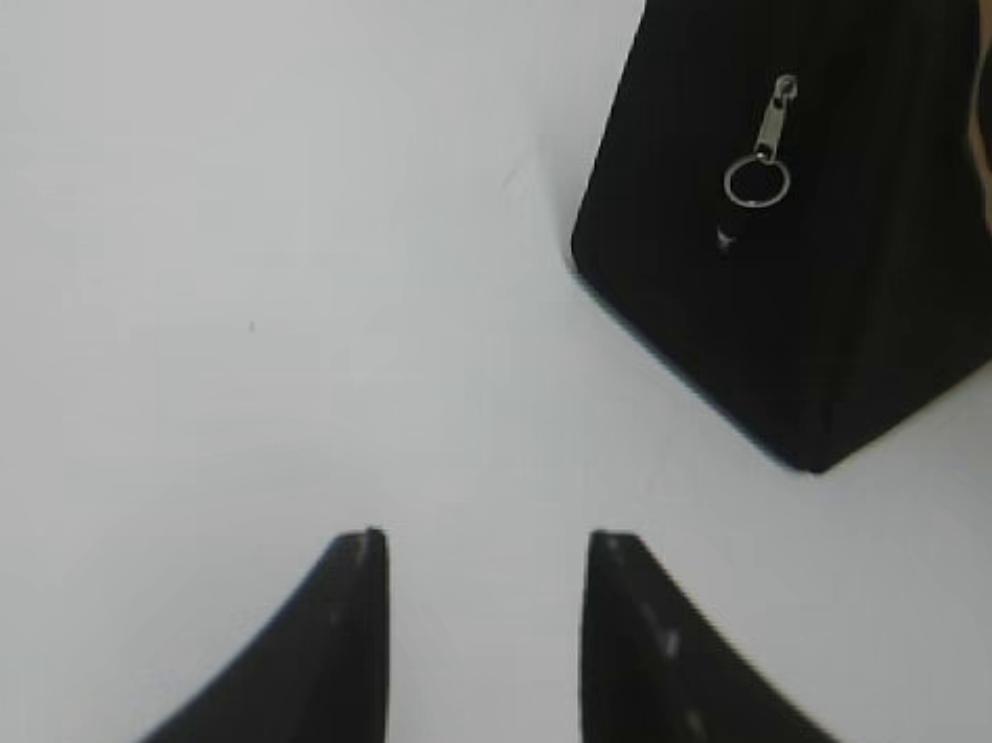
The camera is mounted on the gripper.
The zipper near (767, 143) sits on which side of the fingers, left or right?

Right

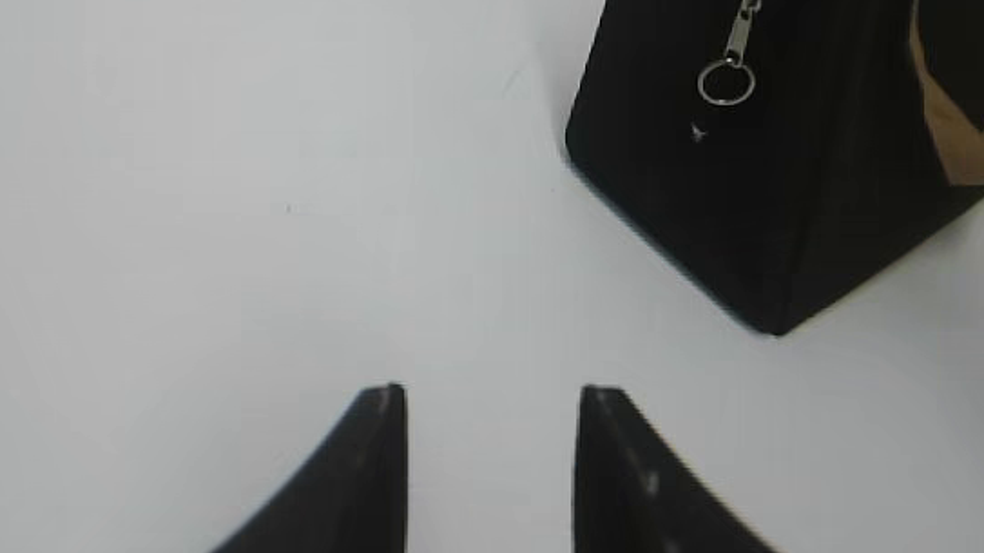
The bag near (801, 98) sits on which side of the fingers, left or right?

Right

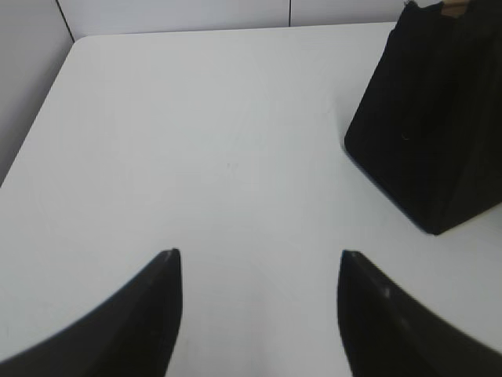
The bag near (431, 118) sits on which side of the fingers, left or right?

Right

